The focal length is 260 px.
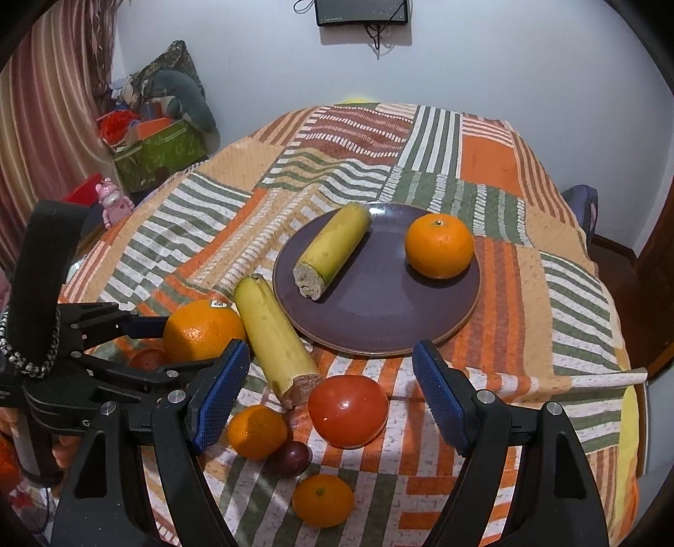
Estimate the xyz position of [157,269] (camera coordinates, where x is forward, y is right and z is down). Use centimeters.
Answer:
(27.3, -21.3, -1.2)

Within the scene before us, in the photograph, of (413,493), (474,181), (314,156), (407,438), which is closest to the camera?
(413,493)

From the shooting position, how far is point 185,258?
11.63 inches

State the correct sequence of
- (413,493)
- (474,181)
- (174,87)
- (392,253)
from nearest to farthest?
(413,493) → (392,253) → (474,181) → (174,87)

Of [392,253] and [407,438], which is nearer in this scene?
[407,438]

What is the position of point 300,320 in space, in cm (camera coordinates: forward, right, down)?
(20.5, -2.3, 3.3)

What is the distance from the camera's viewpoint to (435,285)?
22.2 cm

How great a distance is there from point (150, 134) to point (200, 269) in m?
1.303

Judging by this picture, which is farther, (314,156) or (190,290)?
(314,156)

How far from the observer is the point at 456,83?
32.32 inches

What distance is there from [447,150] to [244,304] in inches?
16.69

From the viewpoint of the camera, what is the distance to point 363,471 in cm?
12.5

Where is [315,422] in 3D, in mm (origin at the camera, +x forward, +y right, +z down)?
(131, -8, 81)

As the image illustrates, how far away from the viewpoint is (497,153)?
376 mm

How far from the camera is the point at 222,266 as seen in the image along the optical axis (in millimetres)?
278

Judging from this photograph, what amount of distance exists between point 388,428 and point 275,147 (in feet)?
1.512

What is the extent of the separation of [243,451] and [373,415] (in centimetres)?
7.8

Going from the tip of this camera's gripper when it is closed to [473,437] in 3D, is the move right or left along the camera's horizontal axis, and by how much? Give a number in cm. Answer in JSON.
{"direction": "right", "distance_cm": 4.1}

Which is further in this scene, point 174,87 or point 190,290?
point 174,87

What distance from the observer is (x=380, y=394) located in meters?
0.136

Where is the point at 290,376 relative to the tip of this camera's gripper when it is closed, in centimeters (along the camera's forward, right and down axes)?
(2.1, -2.5, 2.3)

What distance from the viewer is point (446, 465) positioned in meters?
0.118

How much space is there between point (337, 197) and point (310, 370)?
0.825 feet

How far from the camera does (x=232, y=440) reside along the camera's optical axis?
12.5 centimetres

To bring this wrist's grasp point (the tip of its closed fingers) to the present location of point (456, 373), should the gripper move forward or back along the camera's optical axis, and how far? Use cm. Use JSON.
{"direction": "back", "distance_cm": 4.6}

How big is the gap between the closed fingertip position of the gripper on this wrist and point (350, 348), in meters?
0.056

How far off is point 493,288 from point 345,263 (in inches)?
5.88
